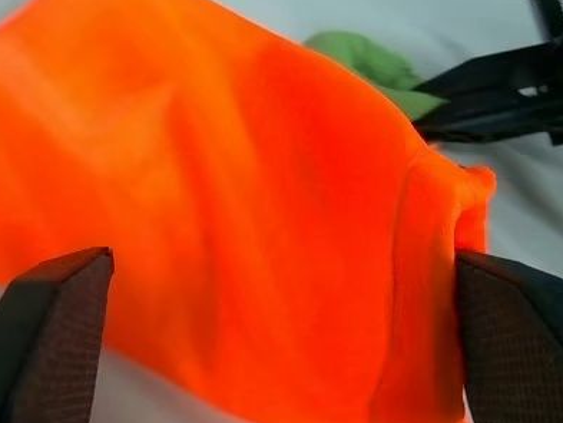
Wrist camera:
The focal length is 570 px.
Between the surface at (191, 419) and the surface at (400, 310), how far is it?
A: 202mm
B: 66mm
C: 96mm
D: 139mm
Answer:
B
Between the surface at (540, 184) and the surface at (540, 379), how far is it?
A: 213mm
B: 144mm
Answer:
A
Between the surface at (367, 288) and the surface at (182, 240), how far is it?
A: 27mm
B: 53mm
Answer:
B
Which one is more in the foreground, the surface at (540, 379) or the surface at (191, 419)?
A: the surface at (540, 379)
B: the surface at (191, 419)
Answer:
A
Is it the case that the surface at (400, 310) is closer to the camera than the surface at (182, 240)?
A: No
B: Yes
Answer:
B
Check whether the distance from the camera to the surface at (367, 288) exceeds 210mm.
A: Yes
B: No
Answer:
B
What distance is the surface at (371, 271) from the camera at?
A: 583mm
B: 332mm
C: 190mm
D: 108mm
Answer:
D
